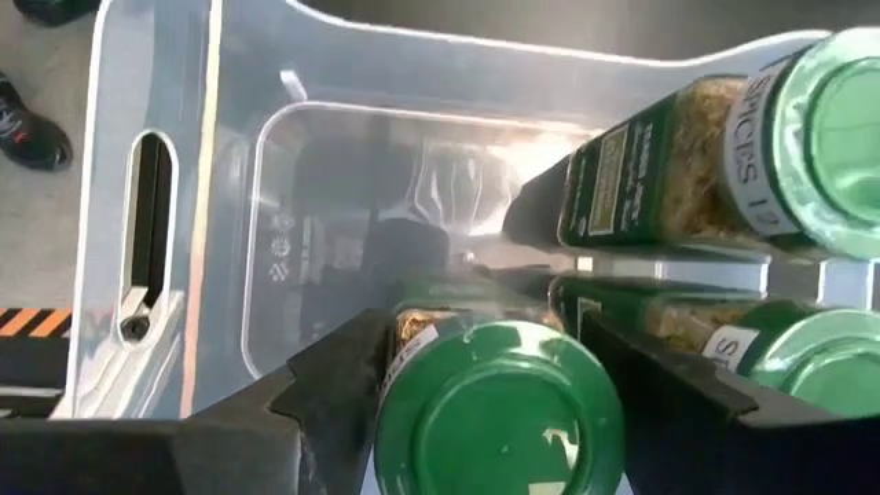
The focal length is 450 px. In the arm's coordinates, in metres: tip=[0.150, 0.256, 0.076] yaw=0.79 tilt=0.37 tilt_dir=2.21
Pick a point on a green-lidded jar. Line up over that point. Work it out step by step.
Green-lidded jar: at (491, 421)
Where the gripper would land: (487, 326)
Gap right in the picture ≈ -0.004 m
Gap up in the picture ≈ -0.010 m
Picture right, in the arm's axes = (cos(yaw), sin(yaw)) = (cos(0.79), sin(0.79)) = (0.704, 0.710)
Picture up, in the arm's axes = (-sin(yaw), cos(yaw)) = (-0.710, 0.704)
Move = gap right * picture right + gap up * picture up = -0.004 * (0.704, 0.710) + (-0.010) * (-0.710, 0.704) = (0.004, -0.010) m
New position = tip + move = (0.150, 0.256) + (0.004, -0.010) = (0.154, 0.246) m
Length of the move = sqrt(0.004^2 + (-0.010)^2) = 0.011 m
Lined up to begin with (within 0.02 m)? 0.011 < 0.02, so yes
